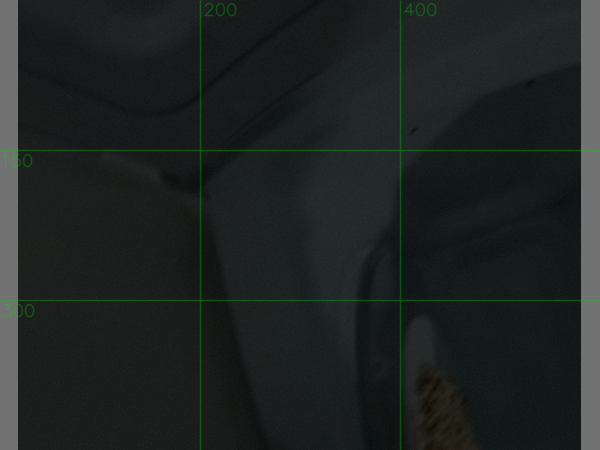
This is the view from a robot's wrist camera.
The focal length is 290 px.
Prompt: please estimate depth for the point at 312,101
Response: 4.1 inches

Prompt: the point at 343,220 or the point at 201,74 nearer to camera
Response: the point at 201,74

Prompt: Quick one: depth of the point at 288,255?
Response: 4.4 inches

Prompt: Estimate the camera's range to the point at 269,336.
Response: 4.0 inches

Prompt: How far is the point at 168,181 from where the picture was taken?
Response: 5.2 inches

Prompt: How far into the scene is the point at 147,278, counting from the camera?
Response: 4.3 inches

